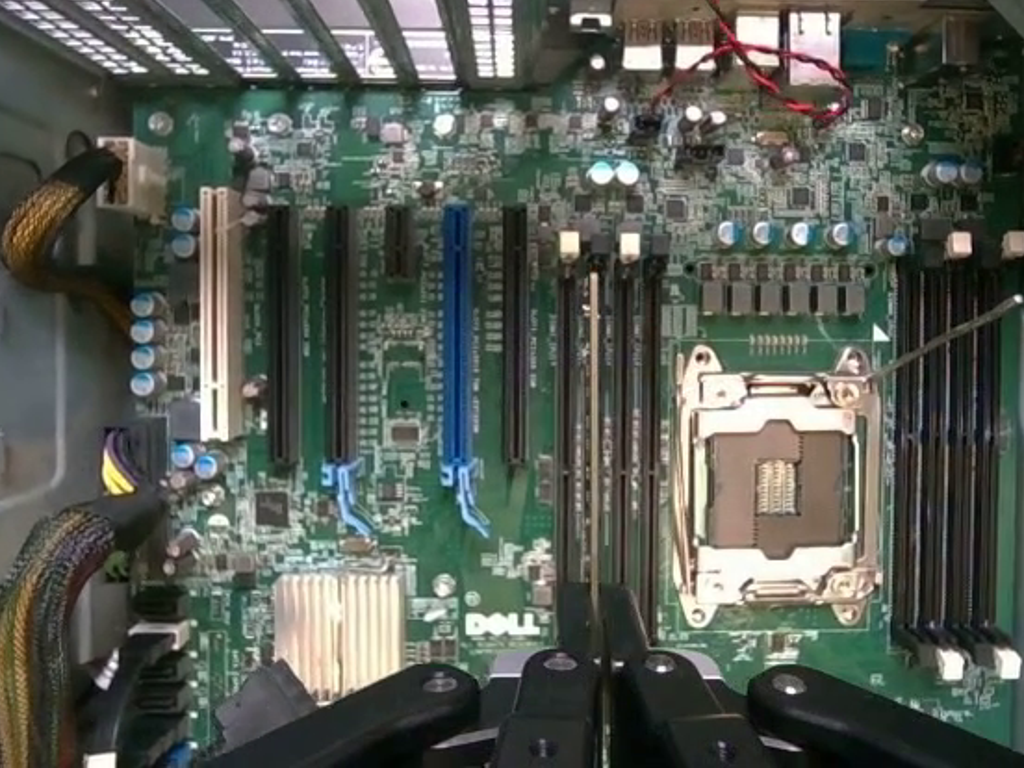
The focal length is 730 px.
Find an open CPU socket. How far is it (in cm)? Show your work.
Pixel: (774, 492)
Opposite edges: (777, 375), (777, 603)
Size in the image = 603 - 375 = 228 px
True size ~ 8.4 cm
Depth = focal length * true size / size in the image = 730 * 8.4 / 228 = 26.9 cm
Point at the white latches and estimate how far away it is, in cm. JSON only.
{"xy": [629, 243], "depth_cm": 24.8}
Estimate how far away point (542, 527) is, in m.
0.268
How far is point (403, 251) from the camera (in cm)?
25.7
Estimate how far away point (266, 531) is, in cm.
26.5
